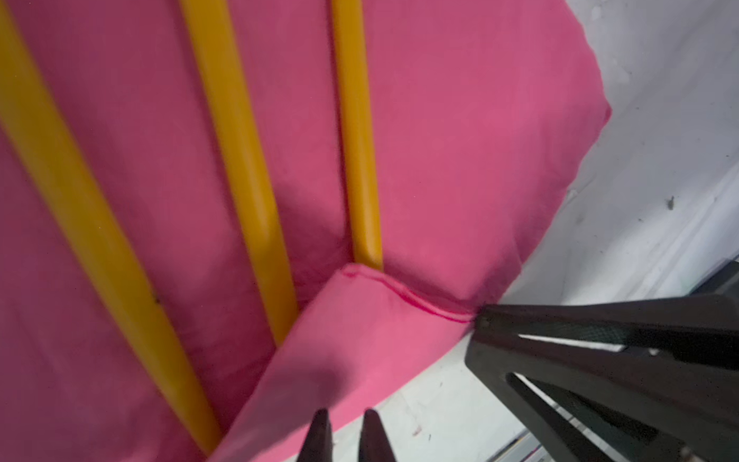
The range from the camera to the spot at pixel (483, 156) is 11 centimeters.
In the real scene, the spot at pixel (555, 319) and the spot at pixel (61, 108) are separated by 15 centimeters, point to point.
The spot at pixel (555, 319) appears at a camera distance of 13 centimeters.
